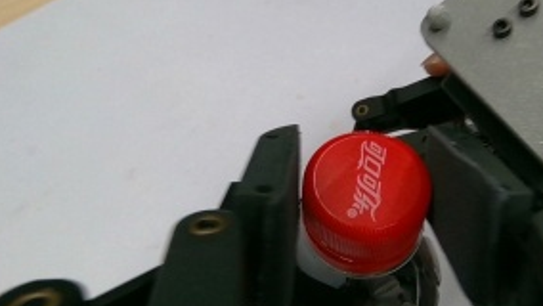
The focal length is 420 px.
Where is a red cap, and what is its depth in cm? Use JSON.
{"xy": [366, 178], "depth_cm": 9.4}
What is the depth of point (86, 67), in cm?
37.2
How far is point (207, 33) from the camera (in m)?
0.411
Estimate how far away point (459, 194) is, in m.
0.088
